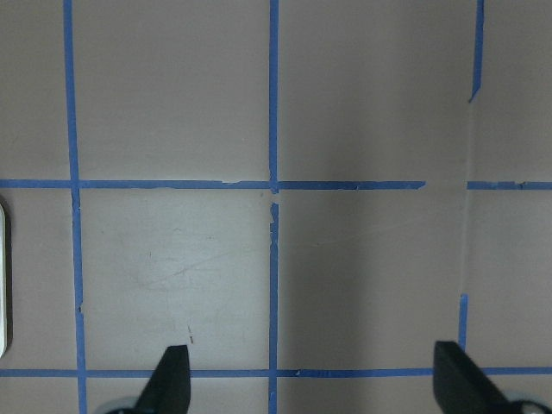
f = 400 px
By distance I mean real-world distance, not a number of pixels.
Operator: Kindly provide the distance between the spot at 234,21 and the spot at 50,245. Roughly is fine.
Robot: around 346 mm
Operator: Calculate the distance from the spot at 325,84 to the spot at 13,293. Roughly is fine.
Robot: around 456 mm
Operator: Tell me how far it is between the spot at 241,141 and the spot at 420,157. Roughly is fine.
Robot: around 216 mm
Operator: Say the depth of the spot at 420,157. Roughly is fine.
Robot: around 483 mm
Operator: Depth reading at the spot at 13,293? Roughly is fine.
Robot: around 489 mm
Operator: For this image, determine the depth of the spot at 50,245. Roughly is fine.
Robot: around 484 mm
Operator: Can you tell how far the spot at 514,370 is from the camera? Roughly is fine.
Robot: around 512 mm
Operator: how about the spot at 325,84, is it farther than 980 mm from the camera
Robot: no
